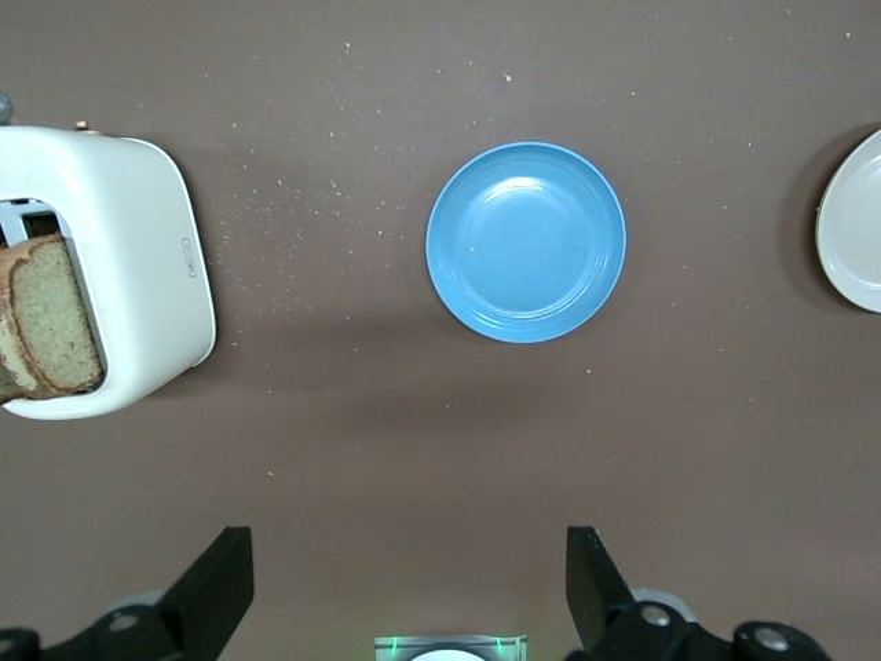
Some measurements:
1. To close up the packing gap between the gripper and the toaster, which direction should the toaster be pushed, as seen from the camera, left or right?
right
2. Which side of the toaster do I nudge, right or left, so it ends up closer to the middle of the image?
left
